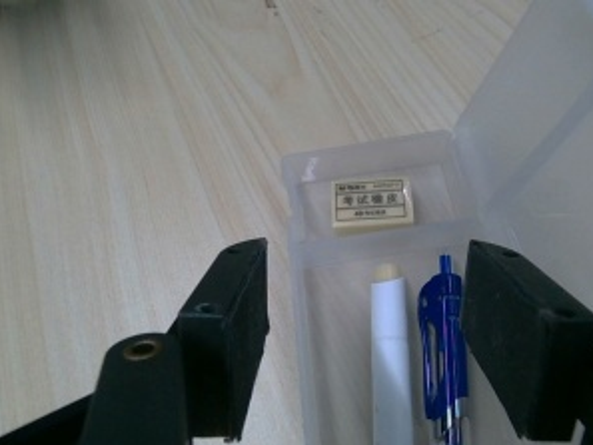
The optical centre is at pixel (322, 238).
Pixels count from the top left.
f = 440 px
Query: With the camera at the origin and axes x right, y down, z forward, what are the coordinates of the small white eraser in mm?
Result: (20, -15, 174)
